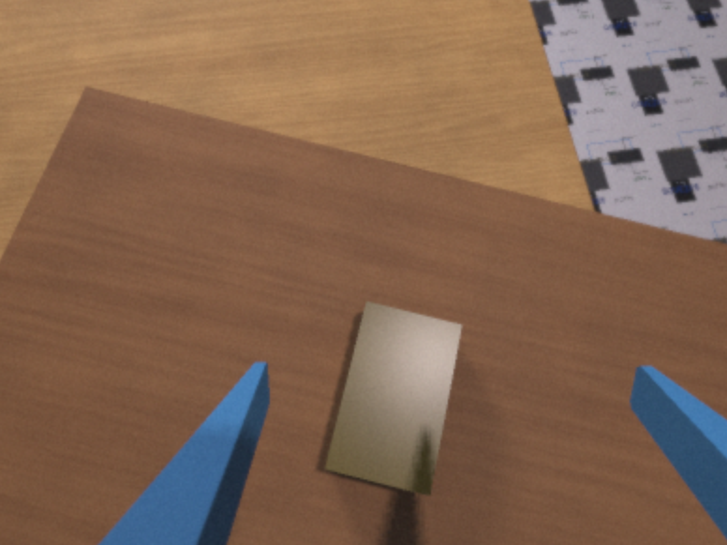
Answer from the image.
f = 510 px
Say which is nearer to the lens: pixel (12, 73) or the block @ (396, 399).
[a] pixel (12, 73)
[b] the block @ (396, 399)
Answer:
b
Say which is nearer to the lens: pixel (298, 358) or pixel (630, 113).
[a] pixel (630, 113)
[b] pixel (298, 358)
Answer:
b
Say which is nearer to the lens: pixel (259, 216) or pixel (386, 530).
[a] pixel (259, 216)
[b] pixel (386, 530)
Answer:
b
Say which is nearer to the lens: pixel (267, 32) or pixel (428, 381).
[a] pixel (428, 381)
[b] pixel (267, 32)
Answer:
a
